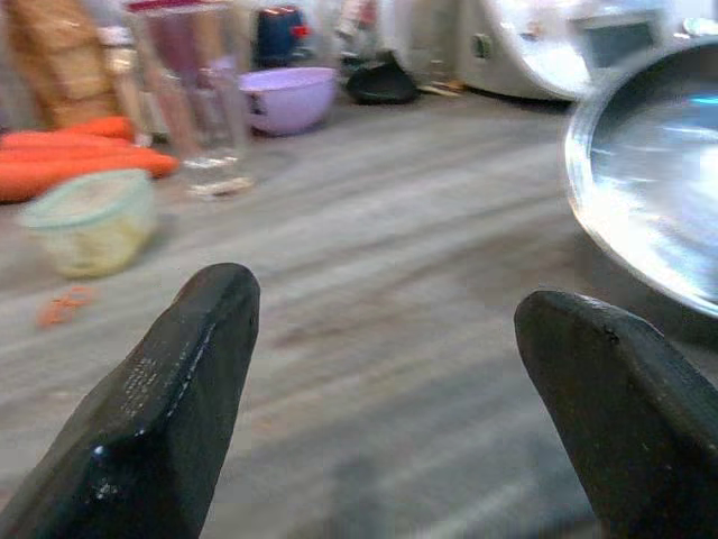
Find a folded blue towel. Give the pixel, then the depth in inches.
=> I can't tell, because I don't see any folded blue towel.
How do the point at (x=480, y=399) and the bowl located at (x=650, y=180) compare, which is closer to the camera? Reply in plain English.
=> For the point at (x=480, y=399) versus the bowl located at (x=650, y=180), closer to the camera is the point at (x=480, y=399).
